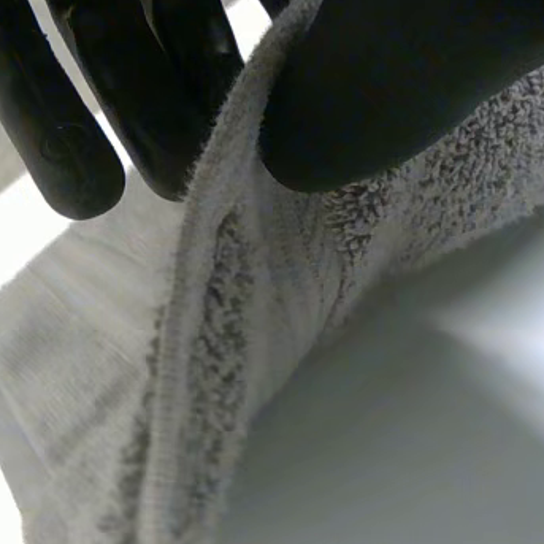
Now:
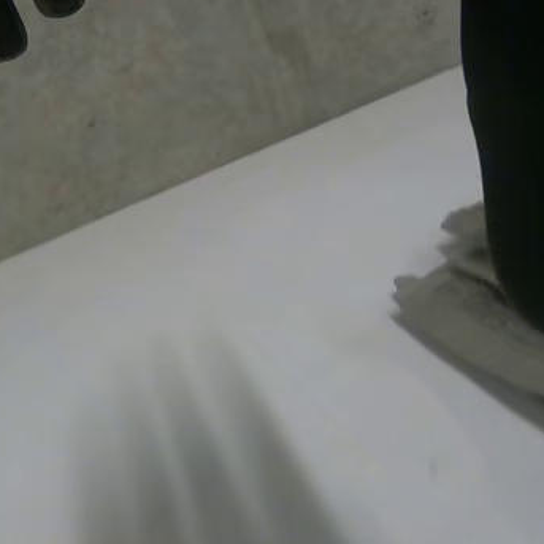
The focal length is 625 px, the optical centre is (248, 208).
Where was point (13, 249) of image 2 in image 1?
out of view
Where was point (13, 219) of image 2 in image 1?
out of view
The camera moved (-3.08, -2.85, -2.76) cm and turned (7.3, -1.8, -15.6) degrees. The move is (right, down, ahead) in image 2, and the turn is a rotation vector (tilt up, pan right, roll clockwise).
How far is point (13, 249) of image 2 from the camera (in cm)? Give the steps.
Match in image 1: out of view, so can't triangulate
Estimated depth ≈ 68.0 cm
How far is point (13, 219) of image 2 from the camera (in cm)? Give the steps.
Match in image 1: out of view, so can't triangulate
Estimated depth ≈ 67.5 cm
